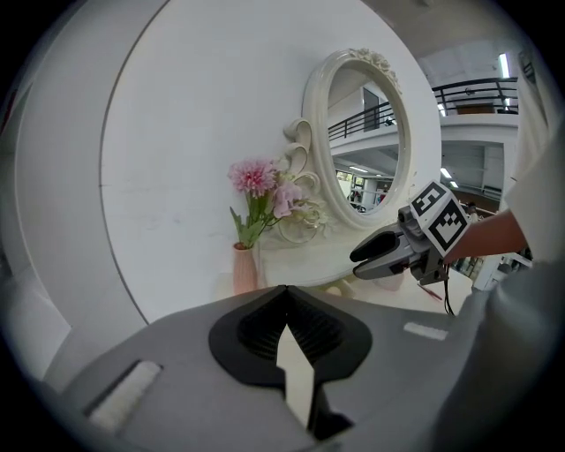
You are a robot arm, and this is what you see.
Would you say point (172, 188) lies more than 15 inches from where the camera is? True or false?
false

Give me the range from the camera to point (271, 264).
28.4 centimetres

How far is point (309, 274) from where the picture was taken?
26.3 centimetres

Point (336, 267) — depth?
29.4 centimetres

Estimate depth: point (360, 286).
34.6 centimetres

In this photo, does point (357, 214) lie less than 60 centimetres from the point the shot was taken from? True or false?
true

